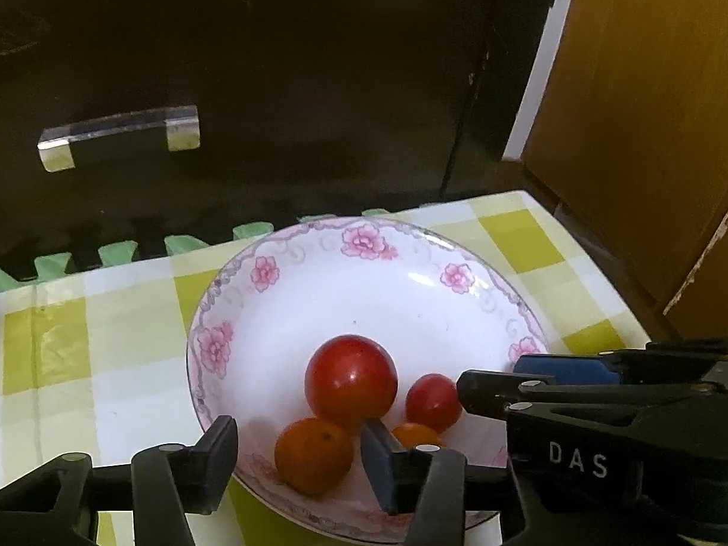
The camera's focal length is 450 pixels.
will need to grip the orange fruit, how wide is it
roughly 33 millimetres

How wide do my fingers need to spread to hold the large red tomato seen at (x=349, y=383)?
Somewhere near 41 millimetres.

Using depth, how far is the flowered plate seen at (x=427, y=278) from the small red tomato seen at (x=434, y=401)?
Approximately 89 millimetres.

